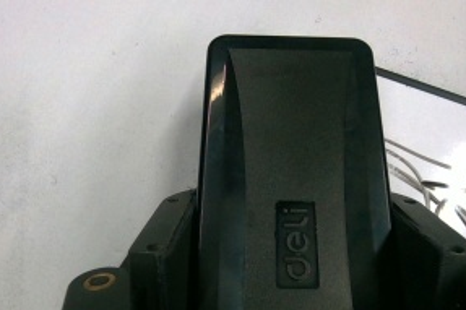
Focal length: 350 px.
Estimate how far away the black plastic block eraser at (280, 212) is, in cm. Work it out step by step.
True span ≈ 4.3 cm
Edge pixels: (200, 212), (388, 212)
Span in the image = 388 − 200 = 188 px
Distance from the camera = focal length × true span ÷ span in the image = 350 × 4.3 ÷ 188 = 8.0 cm
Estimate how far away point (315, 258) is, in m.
0.076
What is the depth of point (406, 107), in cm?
13.0
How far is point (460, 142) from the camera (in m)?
0.125
